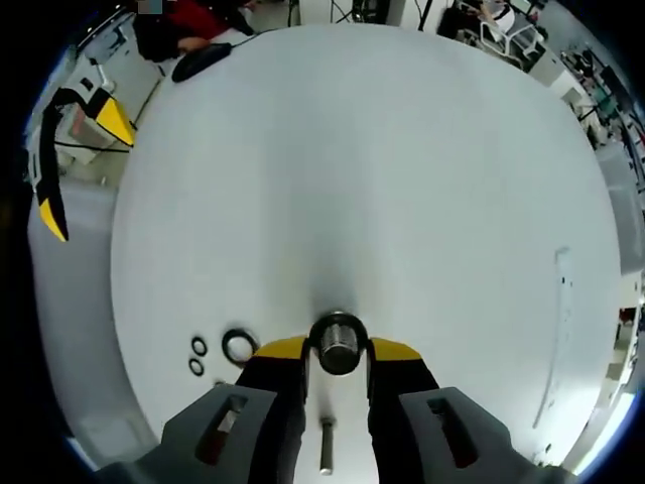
Depth ordering question: the surface at [190, 389] in front of the bolt @ [340, 344] relative to the camera? Return JSON.
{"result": false}
How far into the scene is the surface at [490, 210], counting from the camera? I need it in centimeters. Return JSON.
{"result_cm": 16.4}
Which of these is closer to the viewer: the surface at [467, 355] or the surface at [367, 107]? Return JSON.
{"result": "surface at [467, 355]"}
